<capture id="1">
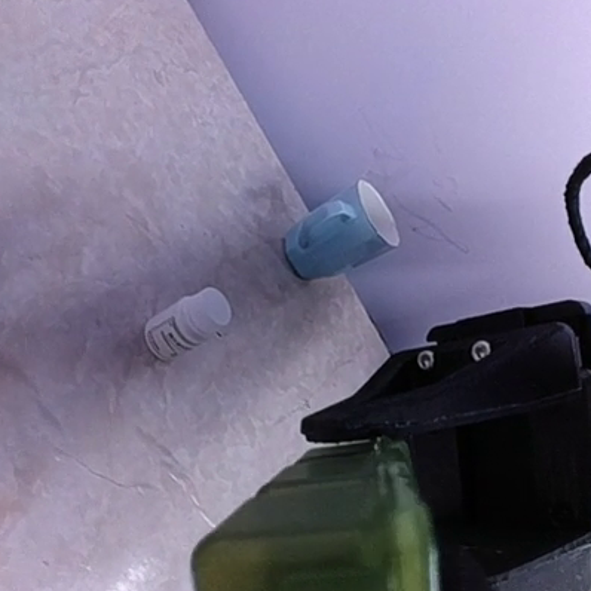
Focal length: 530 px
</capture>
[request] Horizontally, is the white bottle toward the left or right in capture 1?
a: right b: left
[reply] b
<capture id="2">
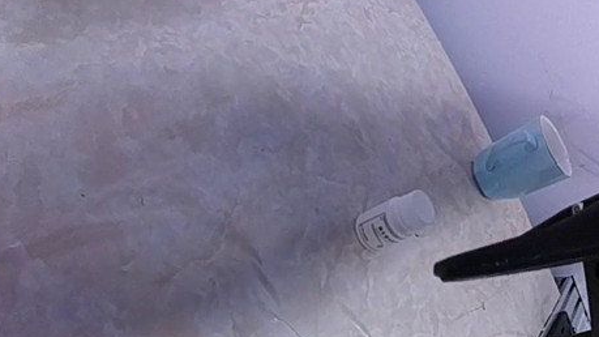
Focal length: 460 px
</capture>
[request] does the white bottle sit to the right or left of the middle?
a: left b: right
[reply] b
